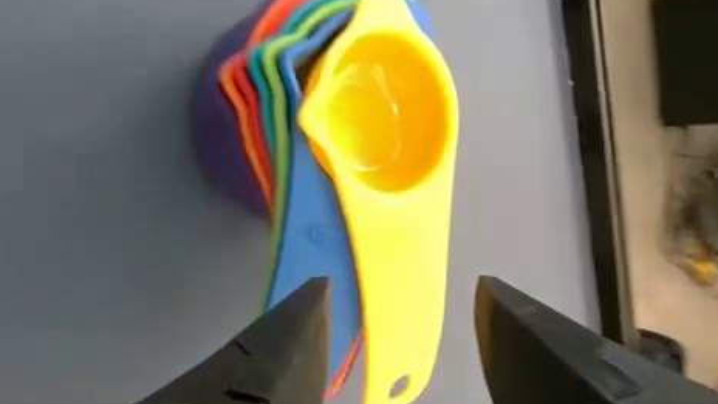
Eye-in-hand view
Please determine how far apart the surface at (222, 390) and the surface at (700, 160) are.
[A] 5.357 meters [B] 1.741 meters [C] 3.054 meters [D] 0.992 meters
[C] 3.054 meters
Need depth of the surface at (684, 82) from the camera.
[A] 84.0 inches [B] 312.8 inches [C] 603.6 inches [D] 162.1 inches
[A] 84.0 inches
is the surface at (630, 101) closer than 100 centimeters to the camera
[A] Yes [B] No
[B] No
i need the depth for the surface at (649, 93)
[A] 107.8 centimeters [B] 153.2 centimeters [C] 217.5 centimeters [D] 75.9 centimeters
[C] 217.5 centimeters
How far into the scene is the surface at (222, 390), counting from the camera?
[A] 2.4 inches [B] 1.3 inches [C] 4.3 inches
[A] 2.4 inches
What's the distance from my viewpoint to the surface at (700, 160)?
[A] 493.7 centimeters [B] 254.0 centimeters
[B] 254.0 centimeters
